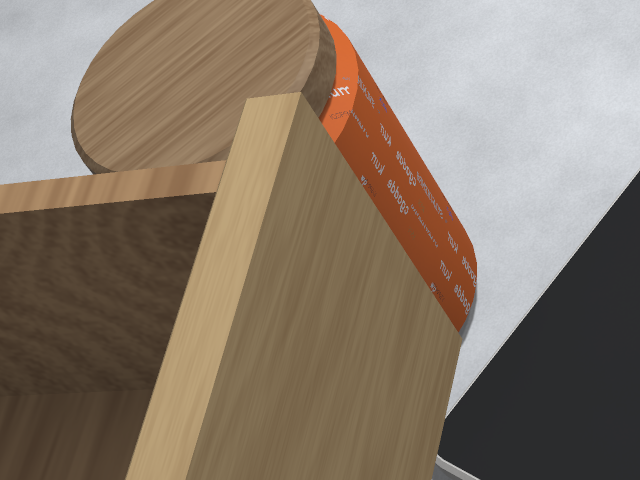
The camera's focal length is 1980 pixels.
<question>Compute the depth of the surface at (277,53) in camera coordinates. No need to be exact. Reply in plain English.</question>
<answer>The surface at (277,53) is at a depth of 52 centimeters.</answer>
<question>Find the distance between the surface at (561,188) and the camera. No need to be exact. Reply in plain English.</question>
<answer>The camera is separated from the surface at (561,188) by 61 centimeters.</answer>
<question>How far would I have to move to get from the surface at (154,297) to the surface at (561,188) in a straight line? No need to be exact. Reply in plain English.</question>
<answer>The distance of the surface at (154,297) from the surface at (561,188) is about 22 centimeters.</answer>
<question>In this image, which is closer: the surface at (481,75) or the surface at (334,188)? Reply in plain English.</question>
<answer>Weighing the surface at (481,75) against the surface at (334,188) for camera distance, the nearer is the surface at (334,188).</answer>
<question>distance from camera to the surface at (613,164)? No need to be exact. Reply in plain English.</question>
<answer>The camera's distance to the surface at (613,164) comes out to 61 centimeters.</answer>
